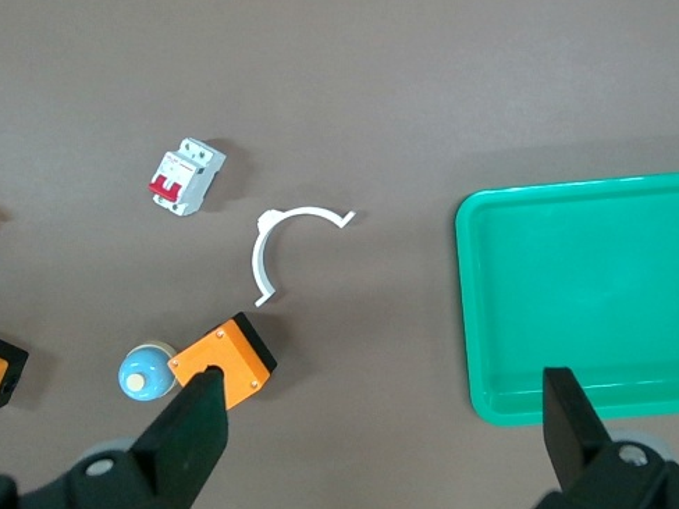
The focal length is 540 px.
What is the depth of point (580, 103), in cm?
60.4
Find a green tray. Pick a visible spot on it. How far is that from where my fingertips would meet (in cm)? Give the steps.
Where the fingertips would meet: at (385, 378), depth ≈ 16.4 cm
Green tray: at (626, 281), depth ≈ 61.0 cm
Forward = object depth - fingertip depth = 61.0 - 16.4 = 44.6 cm
Right of the fingertips ≈ 24.5 cm
Down from the fingertips ≈ 5.2 cm
Distance = √(forward² + right² + down²) = √(44.6² + 24.5² + 5.2²) = 51.2 cm
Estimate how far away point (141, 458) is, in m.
0.11
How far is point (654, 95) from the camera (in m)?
0.60
